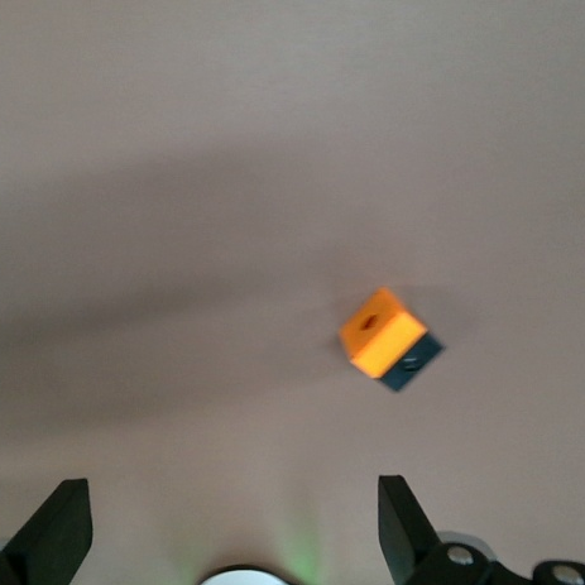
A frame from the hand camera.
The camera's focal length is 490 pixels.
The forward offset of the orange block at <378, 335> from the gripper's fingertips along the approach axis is 329mm.
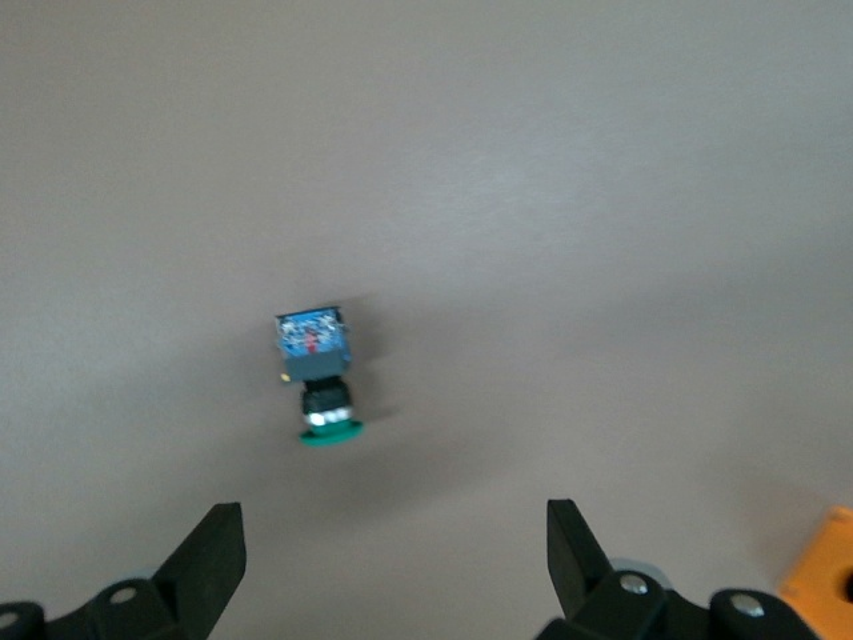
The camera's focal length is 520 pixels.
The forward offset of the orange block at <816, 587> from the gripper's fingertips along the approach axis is 137mm.
